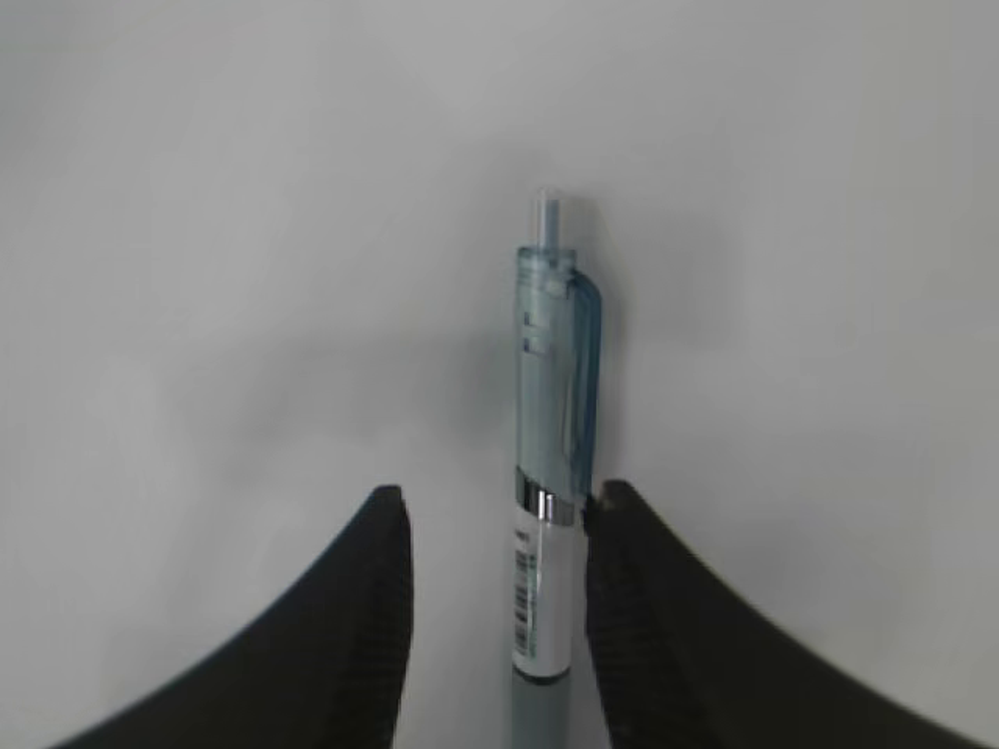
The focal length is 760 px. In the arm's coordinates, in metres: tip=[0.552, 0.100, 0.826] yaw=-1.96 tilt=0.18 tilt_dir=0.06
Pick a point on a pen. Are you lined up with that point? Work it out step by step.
Pen: pixel (550, 406)
Spot straight below the gripper: (505, 428)
Gap right in the image ≈ 0.009 m
Gap up in the image ≈ 0.008 m
Image right, in the arm's axes = (cos(yaw), sin(yaw)) = (cos(-1.96), sin(-1.96)) = (-0.379, -0.925)
Image up, in the arm's axes = (-sin(yaw), cos(yaw)) = (0.925, -0.379)
Move = gap right × image right + gap up × image up = 0.009 × (-0.379, -0.925) + 0.008 × (0.925, -0.379) = (0.004, -0.011) m
Target = tip + move = (0.552, 0.100) + (0.004, -0.011) = (0.556, 0.089) m
Length of the move = √(0.004² + (-0.011)²) = 0.012 m
Lined up (within 0.02 m)? 0.012 < 0.02, so yes
